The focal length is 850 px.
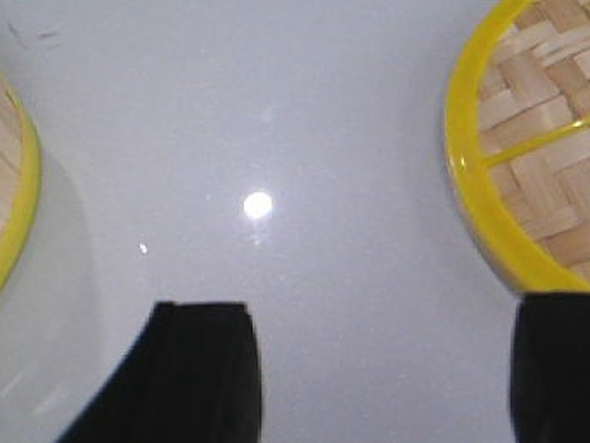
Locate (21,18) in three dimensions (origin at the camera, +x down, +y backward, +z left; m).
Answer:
(-0.117, -0.495, 0.156)

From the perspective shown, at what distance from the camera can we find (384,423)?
1.129 ft

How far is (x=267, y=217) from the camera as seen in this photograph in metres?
0.40

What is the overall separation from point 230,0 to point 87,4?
0.09m

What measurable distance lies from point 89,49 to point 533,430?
0.42 m

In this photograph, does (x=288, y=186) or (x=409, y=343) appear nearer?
(x=409, y=343)

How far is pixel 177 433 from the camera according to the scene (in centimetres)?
8.5

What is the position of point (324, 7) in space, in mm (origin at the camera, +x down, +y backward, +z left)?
(-116, -454, -16)

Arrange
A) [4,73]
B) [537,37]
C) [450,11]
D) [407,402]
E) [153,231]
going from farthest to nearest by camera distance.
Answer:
[4,73], [450,11], [153,231], [537,37], [407,402]

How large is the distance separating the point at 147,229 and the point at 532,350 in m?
0.33

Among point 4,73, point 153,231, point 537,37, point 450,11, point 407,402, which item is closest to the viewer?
point 407,402

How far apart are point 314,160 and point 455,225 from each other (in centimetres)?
7.7

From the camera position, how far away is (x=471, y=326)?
0.35m

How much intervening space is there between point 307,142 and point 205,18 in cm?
10.6

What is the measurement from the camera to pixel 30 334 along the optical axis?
396mm

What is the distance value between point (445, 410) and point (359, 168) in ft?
0.39

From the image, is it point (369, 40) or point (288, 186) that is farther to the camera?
point (369, 40)

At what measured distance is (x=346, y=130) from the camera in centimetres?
41.3

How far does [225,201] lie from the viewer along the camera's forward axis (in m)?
0.41

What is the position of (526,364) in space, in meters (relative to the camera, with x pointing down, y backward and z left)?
(0.017, -0.101, -0.027)

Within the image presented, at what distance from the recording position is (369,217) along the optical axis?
388 mm

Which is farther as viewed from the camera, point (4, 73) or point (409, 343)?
point (4, 73)

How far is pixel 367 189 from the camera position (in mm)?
395
